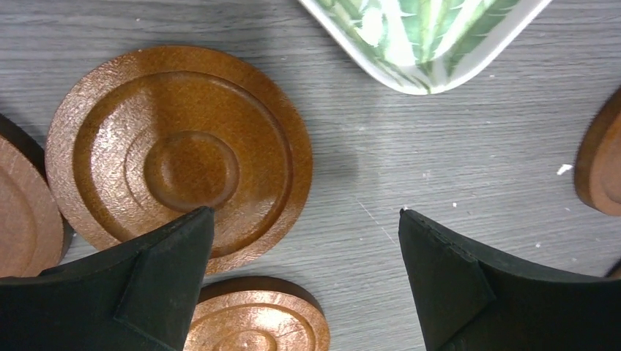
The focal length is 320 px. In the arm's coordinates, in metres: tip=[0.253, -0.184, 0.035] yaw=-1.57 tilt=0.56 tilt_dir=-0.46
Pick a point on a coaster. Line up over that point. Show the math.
Coaster: pixel (177, 137)
Spot straight below the gripper: (300, 207)
Gap right in the image ≈ -0.052 m
Gap up in the image ≈ 0.039 m
Image right, in the arm's axes = (cos(yaw), sin(yaw)) = (cos(-1.57), sin(-1.57)) = (0.001, -1.000)
Image up, in the arm's axes = (-sin(yaw), cos(yaw)) = (1.000, 0.001)
Move = gap right × image right + gap up × image up = -0.052 × (0.001, -1.000) + 0.039 × (1.000, 0.001) = (0.039, 0.052) m
Goal = tip + move = (0.253, -0.184) + (0.039, 0.052) = (0.292, -0.132) m
Distance to move = √(0.039² + 0.052²) = 0.065 m
Already lined up (within 0.02 m)? 0.065 ≥ 0.02, so no
